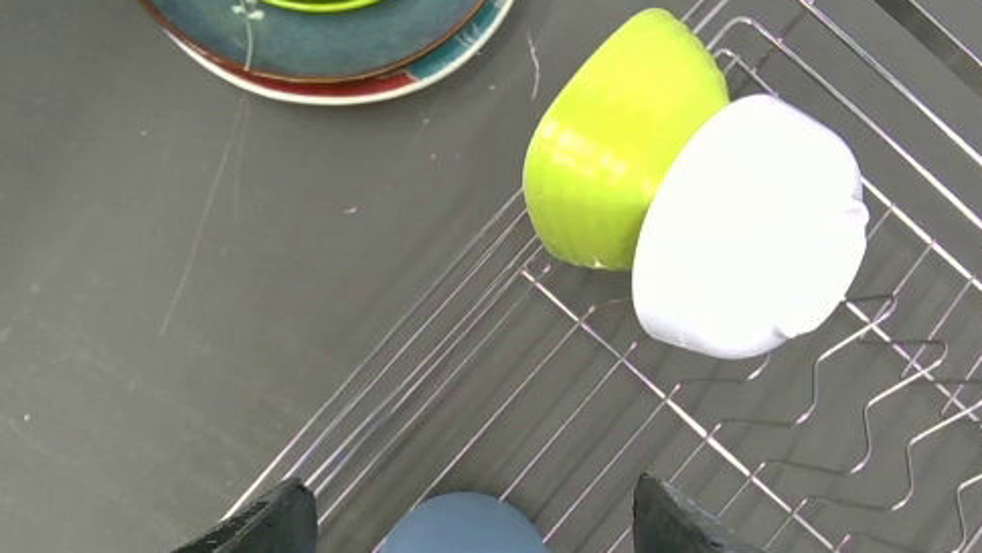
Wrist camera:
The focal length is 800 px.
<question>To centre the small white bowl at 752,240, which direction would be counterproductive to pan, right or left?
a: left
b: right</question>
<answer>a</answer>
<question>To slide the small white bowl at 752,240 toward the centre of the photo, which side of it should you push on, left or right?
a: left
b: right</question>
<answer>b</answer>
